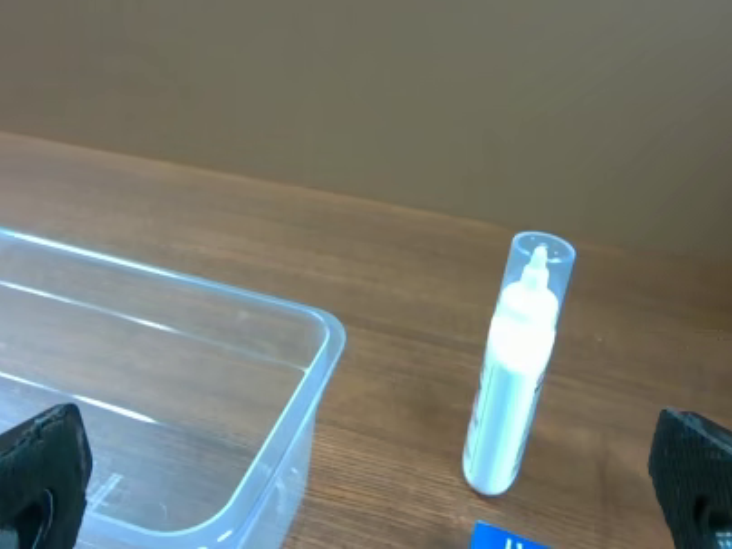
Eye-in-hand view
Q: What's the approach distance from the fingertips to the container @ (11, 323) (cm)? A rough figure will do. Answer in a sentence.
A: To be level with the container @ (11, 323), the gripper must still advance 25 centimeters.
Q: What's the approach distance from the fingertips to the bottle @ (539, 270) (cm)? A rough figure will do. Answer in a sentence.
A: To be level with the bottle, the gripper must still advance 16 centimeters.
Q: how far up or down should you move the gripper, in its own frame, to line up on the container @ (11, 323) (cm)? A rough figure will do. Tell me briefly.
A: The gripper should go 15 centimeters down.
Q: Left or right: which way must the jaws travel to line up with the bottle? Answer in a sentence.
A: The lateral correction needed for the bottle is to the right.
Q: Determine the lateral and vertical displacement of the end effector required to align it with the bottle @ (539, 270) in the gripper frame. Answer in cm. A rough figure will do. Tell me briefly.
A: It's 7 centimeters right and 6 centimeters down.
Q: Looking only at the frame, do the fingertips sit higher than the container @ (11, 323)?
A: No.
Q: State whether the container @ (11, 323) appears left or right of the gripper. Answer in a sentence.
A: To reach the container @ (11, 323), the hand has to go left.
